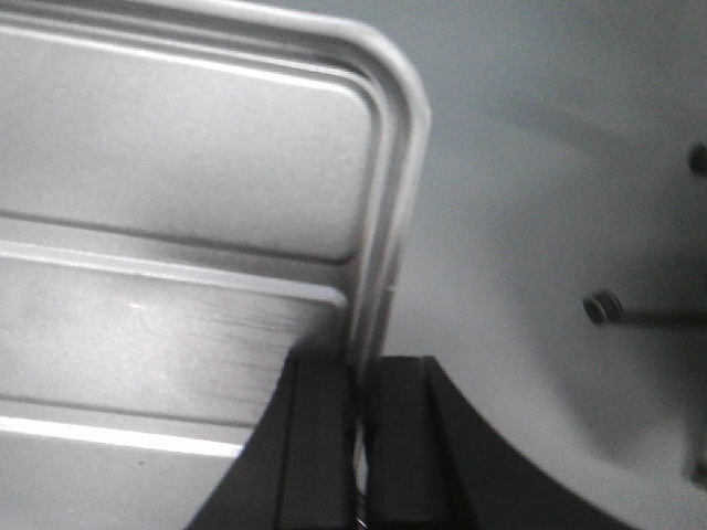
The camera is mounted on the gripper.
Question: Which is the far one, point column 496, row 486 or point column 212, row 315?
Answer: Point column 212, row 315, I'd say.

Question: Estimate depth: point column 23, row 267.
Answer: Depth: 4.6 inches.

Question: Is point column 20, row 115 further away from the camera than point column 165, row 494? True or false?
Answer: false

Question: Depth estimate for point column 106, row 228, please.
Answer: It's 4.5 inches away.

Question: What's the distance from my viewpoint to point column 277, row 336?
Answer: Around 4.7 inches.

